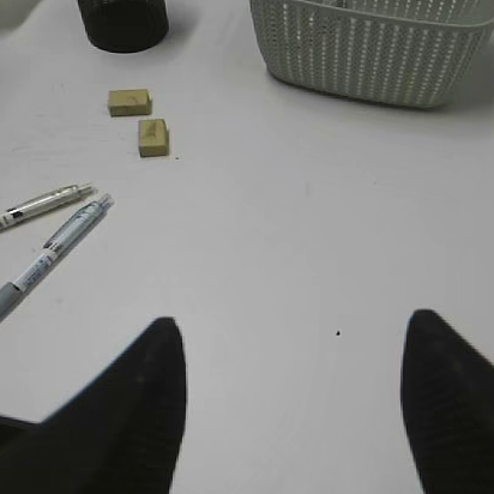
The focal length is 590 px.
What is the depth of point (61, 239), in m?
0.406
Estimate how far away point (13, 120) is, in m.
0.485
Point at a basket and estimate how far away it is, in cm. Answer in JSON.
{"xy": [384, 35], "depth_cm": 44.8}
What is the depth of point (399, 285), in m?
0.397
